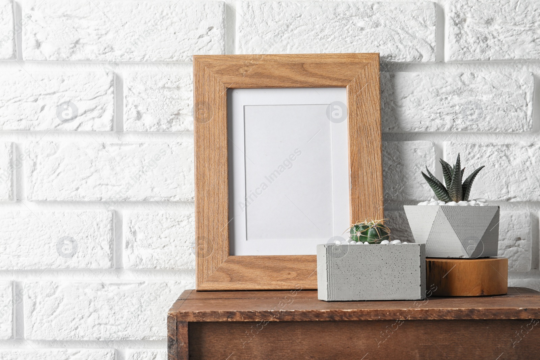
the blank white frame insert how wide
13.2 cm
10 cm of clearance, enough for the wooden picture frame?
no
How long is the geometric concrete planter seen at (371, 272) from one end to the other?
10.3 cm
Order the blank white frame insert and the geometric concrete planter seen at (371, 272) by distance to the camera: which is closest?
the geometric concrete planter
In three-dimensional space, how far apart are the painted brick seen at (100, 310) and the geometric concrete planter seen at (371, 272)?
31.7 cm
